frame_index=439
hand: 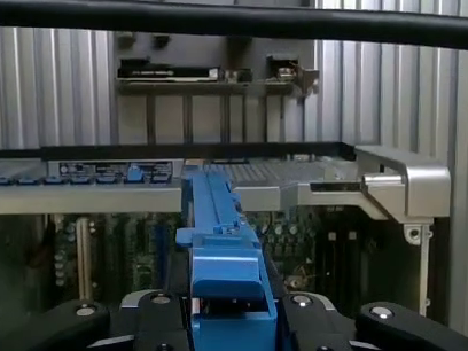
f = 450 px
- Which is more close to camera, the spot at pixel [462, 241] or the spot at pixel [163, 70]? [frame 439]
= spot at pixel [163, 70]
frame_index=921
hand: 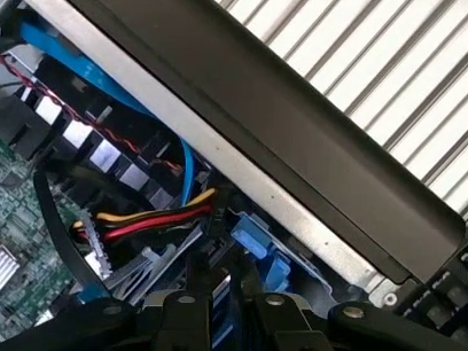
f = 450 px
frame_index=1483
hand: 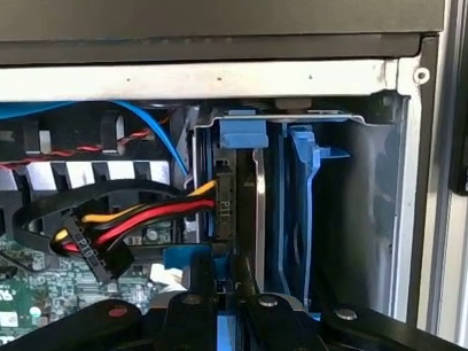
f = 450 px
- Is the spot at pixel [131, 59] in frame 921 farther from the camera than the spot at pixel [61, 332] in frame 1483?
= yes
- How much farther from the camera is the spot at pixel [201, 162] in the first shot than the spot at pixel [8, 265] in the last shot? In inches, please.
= 5.9
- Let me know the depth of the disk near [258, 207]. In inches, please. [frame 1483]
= 6.7
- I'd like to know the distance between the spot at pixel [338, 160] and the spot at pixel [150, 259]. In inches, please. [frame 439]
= 8.6
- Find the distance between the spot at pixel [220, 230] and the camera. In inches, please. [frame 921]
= 7.2
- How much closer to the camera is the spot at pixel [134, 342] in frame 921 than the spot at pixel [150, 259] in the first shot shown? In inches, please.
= 15.0
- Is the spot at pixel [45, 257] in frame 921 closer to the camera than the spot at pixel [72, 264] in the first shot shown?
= yes
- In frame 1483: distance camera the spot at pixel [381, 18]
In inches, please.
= 5.3
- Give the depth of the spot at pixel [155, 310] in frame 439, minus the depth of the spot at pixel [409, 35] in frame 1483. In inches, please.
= -1.4
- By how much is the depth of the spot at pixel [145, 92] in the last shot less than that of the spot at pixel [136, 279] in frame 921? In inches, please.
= 4.8
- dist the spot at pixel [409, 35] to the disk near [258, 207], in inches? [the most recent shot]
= 3.0
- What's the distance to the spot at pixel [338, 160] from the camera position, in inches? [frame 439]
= 17.9
